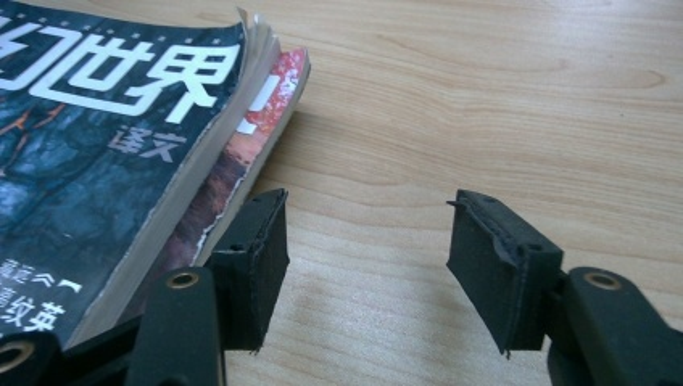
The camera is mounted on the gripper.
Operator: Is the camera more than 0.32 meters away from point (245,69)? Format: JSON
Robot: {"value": false}
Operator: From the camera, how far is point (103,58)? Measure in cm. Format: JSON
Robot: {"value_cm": 15.2}
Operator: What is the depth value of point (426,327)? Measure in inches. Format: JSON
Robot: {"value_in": 4.5}
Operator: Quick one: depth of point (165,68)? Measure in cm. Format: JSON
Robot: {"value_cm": 14.2}
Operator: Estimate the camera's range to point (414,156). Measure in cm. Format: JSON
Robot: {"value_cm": 15.1}
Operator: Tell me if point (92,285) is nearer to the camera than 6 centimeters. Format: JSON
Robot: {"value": false}
